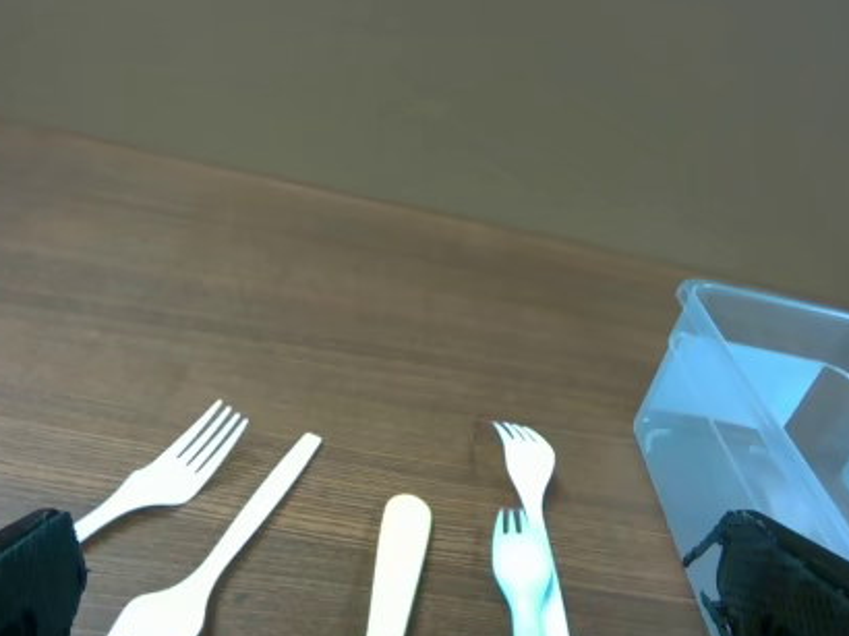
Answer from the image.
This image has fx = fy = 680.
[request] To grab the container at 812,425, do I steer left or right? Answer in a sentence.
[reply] Aligning the TCP with the container at 812,425 requires a shift to the right.
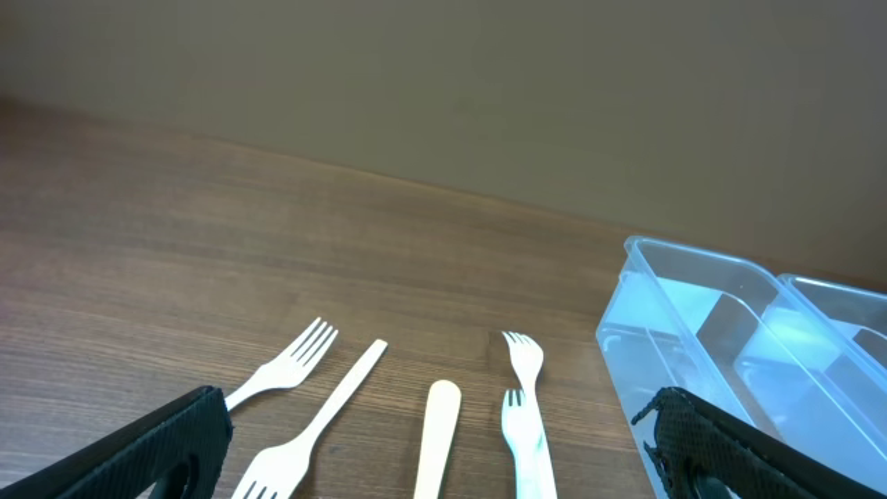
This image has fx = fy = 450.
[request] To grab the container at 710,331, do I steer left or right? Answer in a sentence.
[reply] Aligning the TCP with the container at 710,331 requires a shift to the right.
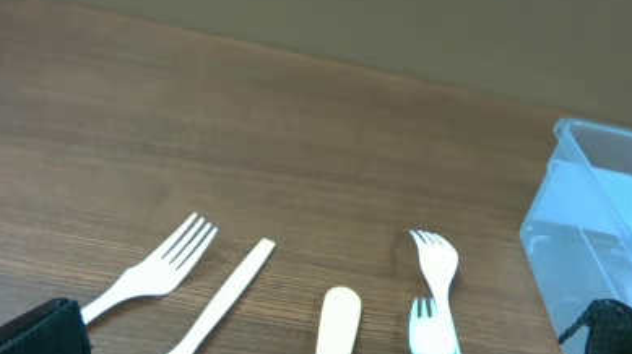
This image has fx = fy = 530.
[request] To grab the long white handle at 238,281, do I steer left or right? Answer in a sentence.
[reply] Aligning the TCP with the long white handle at 238,281 requires a shift to the left.
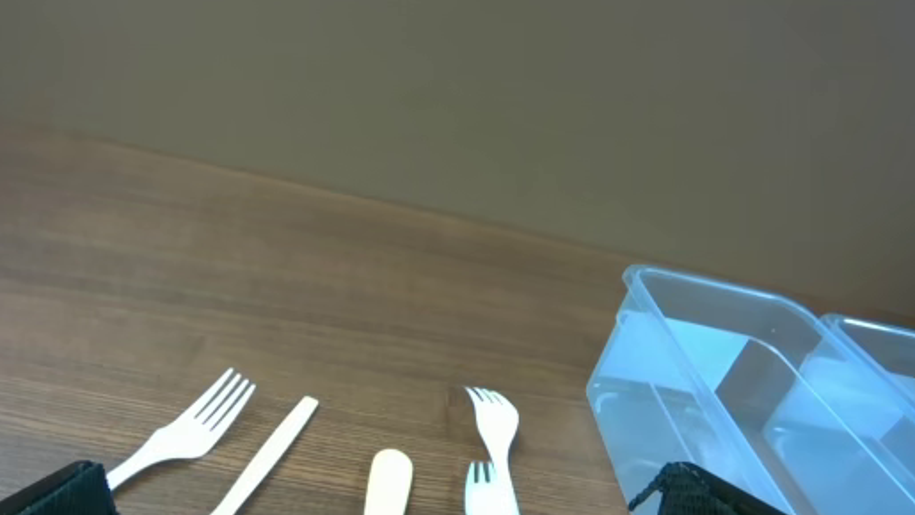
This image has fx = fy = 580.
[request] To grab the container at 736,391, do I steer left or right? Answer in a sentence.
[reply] Aligning the TCP with the container at 736,391 requires a shift to the right.
